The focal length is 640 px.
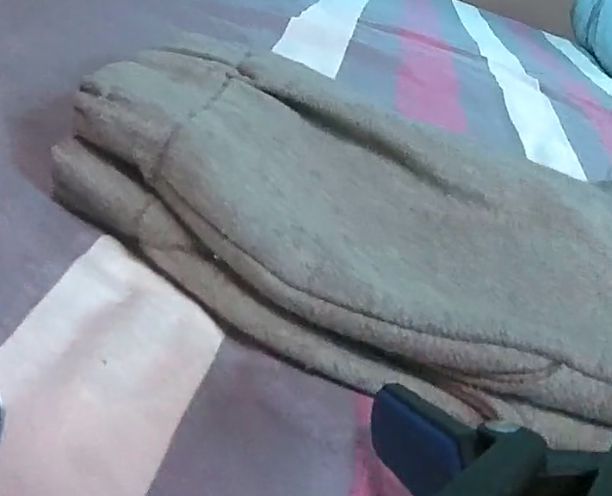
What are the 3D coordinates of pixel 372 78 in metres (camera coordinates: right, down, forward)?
(0.053, -0.127, 0.470)

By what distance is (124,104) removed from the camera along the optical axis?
21.6 cm

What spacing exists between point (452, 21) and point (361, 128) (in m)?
0.680

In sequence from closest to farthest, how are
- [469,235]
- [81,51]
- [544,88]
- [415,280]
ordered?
[415,280] → [469,235] → [81,51] → [544,88]

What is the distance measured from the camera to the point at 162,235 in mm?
205

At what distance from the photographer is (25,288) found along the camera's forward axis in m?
0.175

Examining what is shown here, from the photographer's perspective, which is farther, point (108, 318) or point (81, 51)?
point (81, 51)

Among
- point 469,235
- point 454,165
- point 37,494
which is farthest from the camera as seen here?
point 454,165

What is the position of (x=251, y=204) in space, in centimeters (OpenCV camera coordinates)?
(-1.8, -1.5, 21.1)

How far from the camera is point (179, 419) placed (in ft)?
0.509

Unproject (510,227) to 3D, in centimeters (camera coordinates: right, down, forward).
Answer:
(9.5, -0.9, 28.4)

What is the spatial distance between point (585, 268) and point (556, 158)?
196 mm

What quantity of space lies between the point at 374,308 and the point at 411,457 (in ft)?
0.232

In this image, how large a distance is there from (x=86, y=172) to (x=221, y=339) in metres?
0.081

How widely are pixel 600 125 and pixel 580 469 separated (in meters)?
0.581

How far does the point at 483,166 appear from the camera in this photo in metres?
0.319

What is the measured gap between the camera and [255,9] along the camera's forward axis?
560mm

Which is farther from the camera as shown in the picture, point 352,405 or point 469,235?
point 469,235

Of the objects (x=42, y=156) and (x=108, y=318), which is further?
(x=42, y=156)

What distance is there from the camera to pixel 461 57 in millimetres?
645

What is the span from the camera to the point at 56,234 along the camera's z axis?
0.660ft

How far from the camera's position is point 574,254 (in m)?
0.282
